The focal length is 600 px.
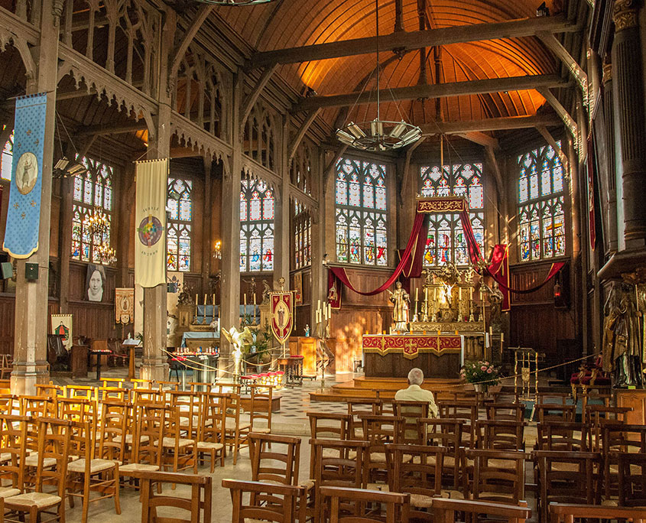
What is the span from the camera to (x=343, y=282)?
907 inches

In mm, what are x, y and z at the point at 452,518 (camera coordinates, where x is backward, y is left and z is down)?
(-2754, -589, 1172)

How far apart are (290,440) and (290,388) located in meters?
13.4

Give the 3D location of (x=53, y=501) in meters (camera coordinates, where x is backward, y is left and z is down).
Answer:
(-4.59, 2.05, 1.82)

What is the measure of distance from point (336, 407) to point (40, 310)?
6.39m

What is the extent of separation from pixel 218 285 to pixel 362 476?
71.5 ft

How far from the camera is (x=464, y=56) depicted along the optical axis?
23031 millimetres

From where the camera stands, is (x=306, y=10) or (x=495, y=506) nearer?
(x=495, y=506)

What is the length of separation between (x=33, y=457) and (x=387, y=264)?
20.5 m

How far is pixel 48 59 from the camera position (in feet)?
34.0

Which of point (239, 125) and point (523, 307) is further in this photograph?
point (523, 307)

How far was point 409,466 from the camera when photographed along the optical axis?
4.63 meters

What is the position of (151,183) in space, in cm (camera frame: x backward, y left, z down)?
(-1291, 366, -166)

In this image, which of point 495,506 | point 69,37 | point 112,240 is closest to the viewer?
point 495,506

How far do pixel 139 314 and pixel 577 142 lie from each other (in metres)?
15.1

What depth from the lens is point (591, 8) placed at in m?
13.0

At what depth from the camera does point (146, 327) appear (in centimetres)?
1333

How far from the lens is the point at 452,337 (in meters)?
15.5

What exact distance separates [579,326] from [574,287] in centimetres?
148

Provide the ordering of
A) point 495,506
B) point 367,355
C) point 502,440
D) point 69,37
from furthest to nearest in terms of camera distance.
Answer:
point 367,355 > point 69,37 > point 502,440 > point 495,506

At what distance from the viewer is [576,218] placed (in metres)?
19.3

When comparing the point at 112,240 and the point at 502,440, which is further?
the point at 112,240

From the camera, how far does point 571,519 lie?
2.83 metres
